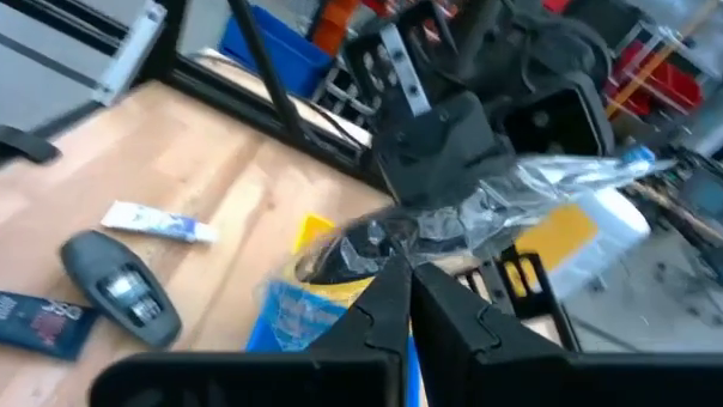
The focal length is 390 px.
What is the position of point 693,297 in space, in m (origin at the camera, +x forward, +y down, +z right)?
(3.419, 0.856, 3.028)

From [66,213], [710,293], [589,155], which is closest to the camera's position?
[589,155]

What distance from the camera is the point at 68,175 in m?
0.392

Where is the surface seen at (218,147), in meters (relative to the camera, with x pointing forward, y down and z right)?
(0.536, -0.077, -0.197)

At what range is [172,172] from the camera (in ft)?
1.519

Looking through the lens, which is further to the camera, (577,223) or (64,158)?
(577,223)

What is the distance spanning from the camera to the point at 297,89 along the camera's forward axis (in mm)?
2164

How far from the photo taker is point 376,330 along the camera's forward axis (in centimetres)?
6.4

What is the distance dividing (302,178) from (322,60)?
1.955 meters

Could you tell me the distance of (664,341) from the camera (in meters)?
2.678

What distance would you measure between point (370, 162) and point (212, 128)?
0.811 feet

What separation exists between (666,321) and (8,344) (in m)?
3.818

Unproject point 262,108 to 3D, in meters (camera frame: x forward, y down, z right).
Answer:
(0.631, -0.154, -0.160)

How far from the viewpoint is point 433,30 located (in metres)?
0.204

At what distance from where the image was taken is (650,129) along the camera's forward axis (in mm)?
2504

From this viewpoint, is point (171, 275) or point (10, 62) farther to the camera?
point (10, 62)

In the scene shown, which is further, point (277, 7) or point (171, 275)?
point (277, 7)

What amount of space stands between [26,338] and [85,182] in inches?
7.01

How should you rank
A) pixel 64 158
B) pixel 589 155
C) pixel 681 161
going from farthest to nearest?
pixel 681 161 → pixel 64 158 → pixel 589 155

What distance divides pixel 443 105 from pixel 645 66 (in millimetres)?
5421

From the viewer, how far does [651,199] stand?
2.344 meters

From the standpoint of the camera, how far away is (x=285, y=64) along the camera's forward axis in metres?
2.139

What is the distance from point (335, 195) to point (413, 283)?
0.499 m
